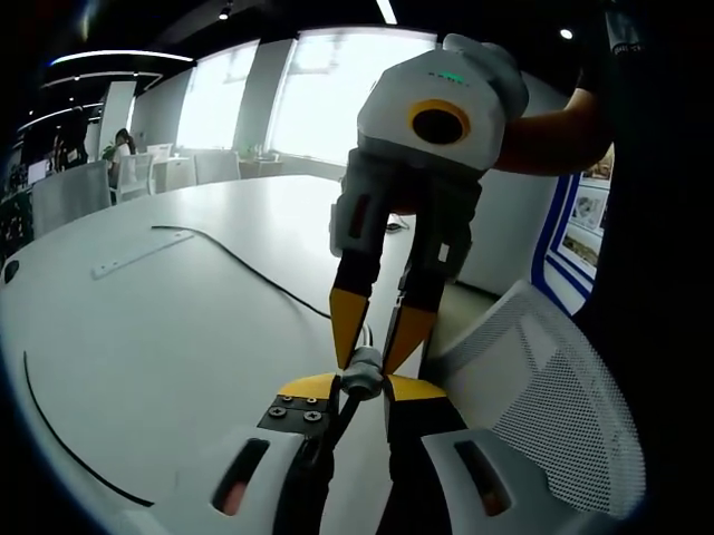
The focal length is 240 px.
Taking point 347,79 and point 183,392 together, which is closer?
point 183,392

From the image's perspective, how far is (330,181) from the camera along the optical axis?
6.283 ft

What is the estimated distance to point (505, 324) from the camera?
267 millimetres

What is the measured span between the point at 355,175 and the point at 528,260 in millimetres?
2470

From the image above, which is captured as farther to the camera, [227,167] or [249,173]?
[249,173]

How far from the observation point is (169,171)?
2.296 m

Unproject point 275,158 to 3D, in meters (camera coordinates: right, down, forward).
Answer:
(-1.060, -1.376, 2.548)

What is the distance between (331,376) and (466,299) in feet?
7.991

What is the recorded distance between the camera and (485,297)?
2.401m

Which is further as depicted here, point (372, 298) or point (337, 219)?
point (372, 298)

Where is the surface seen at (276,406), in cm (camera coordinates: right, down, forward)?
(-3.3, 5.3, 7.6)

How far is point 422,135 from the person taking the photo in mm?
96

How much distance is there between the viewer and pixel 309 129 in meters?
2.390

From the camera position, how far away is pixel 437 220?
0.130 metres

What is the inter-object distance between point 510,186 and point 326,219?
186.7 centimetres

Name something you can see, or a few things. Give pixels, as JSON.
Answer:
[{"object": "black cable", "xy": [350, 408]}]

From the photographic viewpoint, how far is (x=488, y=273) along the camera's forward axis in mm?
2186

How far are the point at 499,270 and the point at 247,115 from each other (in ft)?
12.290
